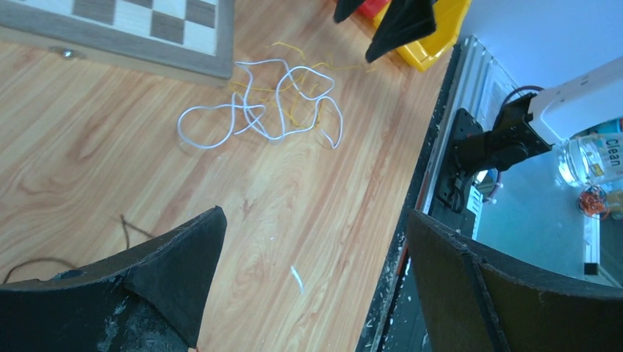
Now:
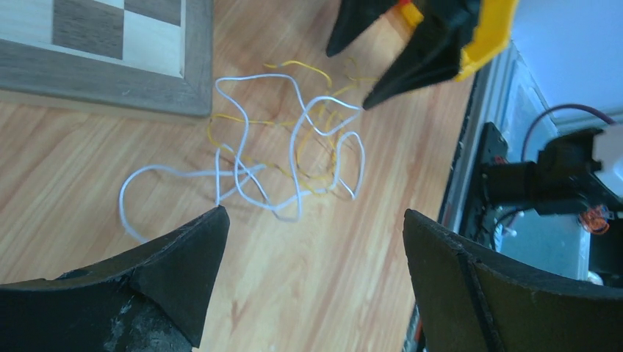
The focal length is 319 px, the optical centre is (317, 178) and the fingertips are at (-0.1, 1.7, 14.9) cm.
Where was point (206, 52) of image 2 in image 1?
[229, 43]
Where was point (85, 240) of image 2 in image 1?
[159, 144]
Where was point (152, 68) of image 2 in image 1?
[199, 50]
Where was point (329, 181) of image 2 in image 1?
[315, 134]
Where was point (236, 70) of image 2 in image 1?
[249, 58]
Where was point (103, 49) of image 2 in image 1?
[173, 39]
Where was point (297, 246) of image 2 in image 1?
[290, 173]
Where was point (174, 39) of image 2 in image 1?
[211, 35]
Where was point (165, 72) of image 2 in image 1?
[206, 52]
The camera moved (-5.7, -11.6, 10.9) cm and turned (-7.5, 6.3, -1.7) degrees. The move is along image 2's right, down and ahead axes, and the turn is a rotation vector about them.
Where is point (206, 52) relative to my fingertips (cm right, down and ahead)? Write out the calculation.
In image 1: (229, 43)
Lens distortion: small
Corrected for the turn = (229, 43) rotated by (7.5, -6.3, 1.7) degrees = (187, -20)
Disparity in y = -20 - 52 = -72 px
Pixels from centre = -20 - 178 = -198 px
Depth = (focal length * move down - pixels from centre * move ahead) / disparity = (319 * (-11.6) - (-198) * 10.9) / (-72) = (-3700.4 - (-2158.2)) / (-72) = -1542.2 / (-72) = 21.4 cm
Right of the camera ~ -7.5 cm
Down from the camera ~ -8.6 cm
Offset = (right, down, depth) - fingertips = (-7.5, -8.6, 21.4) - (-0.1, 1.7, 14.9) = (-7.4, -10.3, 6.5) cm
Between the fingers? no
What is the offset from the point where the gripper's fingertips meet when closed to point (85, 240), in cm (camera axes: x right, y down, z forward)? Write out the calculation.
In image 1: (159, 144)
Lens distortion: small
Corrected for the turn = (159, 144) rotated by (7.5, -6.3, 1.7) degrees = (110, 91)
Disparity in y = 91 - 240 = -149 px
Pixels from centre = 91 - 178 = -87 px
Depth = (focal length * move down - pixels from centre * move ahead) / disparity = (319 * (-11.6) - (-87) * 10.9) / (-149) = (-3700.4 - (-948.3)) / (-149) = -2752.1 / (-149) = 18.5 cm
Right of the camera ~ -13.6 cm
Down from the camera ~ 3.7 cm
Offset = (right, down, depth) - fingertips = (-13.6, 3.7, 18.5) - (-0.1, 1.7, 14.9) = (-13.5, 2.0, 3.6) cm
Between the fingers? no
